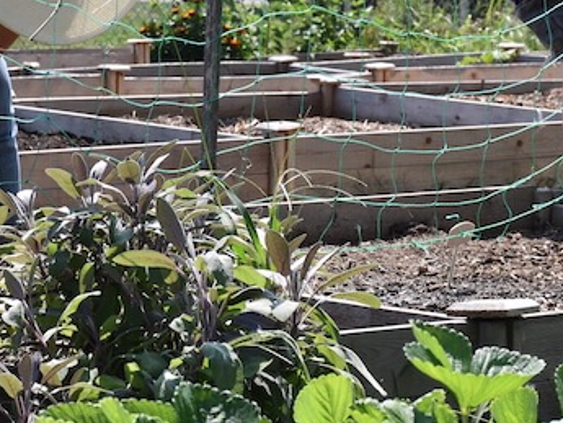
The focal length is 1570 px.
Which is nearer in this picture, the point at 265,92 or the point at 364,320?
the point at 364,320

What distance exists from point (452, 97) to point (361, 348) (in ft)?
15.4

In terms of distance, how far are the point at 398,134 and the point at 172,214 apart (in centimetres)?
293

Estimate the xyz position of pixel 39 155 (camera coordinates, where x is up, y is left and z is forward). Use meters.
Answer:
(0.17, 0.73, 4.68)

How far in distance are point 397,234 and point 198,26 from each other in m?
5.86

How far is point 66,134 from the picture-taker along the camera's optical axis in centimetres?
631

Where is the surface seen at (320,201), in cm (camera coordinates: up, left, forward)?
(2, -10, 385)

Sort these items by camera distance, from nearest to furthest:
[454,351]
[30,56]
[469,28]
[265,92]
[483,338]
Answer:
[454,351] < [483,338] < [265,92] < [30,56] < [469,28]

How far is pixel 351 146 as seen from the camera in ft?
15.9

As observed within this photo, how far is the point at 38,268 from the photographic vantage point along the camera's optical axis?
2.04 metres

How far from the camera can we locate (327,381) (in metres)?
1.68

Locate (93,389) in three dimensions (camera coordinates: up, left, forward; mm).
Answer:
(-208, 219, 1829)

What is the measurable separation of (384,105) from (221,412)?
17.8 feet

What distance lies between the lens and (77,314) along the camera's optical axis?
6.54 feet

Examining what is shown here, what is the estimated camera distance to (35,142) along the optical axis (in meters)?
6.27

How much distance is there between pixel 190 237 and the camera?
2.00 m

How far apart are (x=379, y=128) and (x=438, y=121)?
0.32 m

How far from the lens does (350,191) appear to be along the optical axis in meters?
4.83

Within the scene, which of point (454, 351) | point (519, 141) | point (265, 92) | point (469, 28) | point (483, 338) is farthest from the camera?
point (469, 28)

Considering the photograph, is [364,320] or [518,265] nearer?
[364,320]

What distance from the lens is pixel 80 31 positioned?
11.0 feet

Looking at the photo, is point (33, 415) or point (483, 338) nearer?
point (33, 415)

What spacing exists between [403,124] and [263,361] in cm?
464
